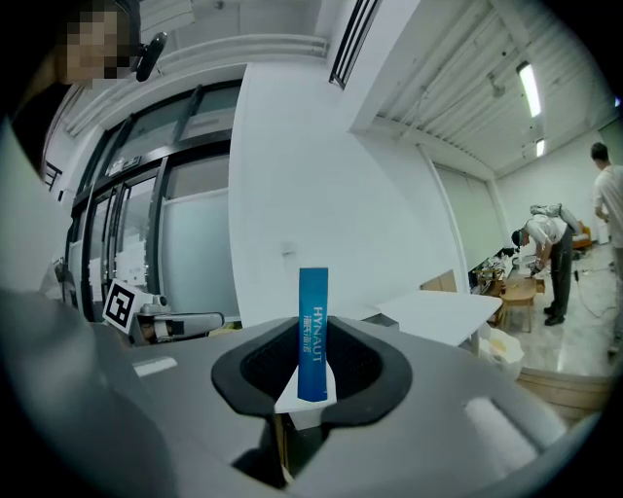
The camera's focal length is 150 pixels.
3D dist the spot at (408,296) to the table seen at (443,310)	0.396 m
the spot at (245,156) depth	1.061 m
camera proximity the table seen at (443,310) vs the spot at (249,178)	The table seen at (443,310)
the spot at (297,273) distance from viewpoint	0.968 m
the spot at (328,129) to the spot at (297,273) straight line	1.473 m
